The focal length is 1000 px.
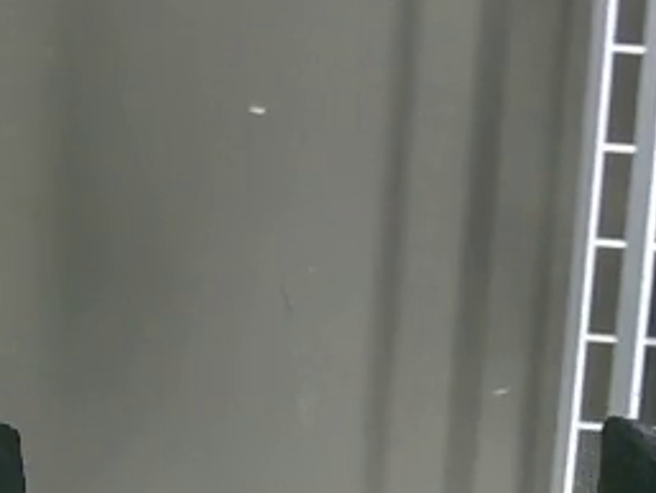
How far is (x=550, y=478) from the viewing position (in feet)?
1.07

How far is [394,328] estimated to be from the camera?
32.3cm

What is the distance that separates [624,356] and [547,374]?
0.349ft

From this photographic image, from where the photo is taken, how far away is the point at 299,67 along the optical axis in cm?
32.0

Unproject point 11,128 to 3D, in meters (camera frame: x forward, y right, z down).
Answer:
(0.318, -0.101, -0.037)

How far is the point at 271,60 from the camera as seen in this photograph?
1.047 feet

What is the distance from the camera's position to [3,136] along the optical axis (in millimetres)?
318

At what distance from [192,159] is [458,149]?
85 millimetres

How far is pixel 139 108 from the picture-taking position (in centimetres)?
31.9

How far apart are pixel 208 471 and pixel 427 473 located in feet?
0.24

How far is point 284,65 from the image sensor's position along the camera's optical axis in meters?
0.32

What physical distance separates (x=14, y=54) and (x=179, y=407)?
12.4 cm

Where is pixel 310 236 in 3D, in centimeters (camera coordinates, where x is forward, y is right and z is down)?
(32.2, -0.6, -0.3)

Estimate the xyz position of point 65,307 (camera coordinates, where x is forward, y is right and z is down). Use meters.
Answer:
(0.320, -0.085, 0.020)

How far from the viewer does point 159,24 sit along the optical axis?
0.32m

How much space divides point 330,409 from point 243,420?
0.094ft

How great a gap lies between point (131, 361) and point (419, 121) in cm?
12.1

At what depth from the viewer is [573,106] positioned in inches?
12.69
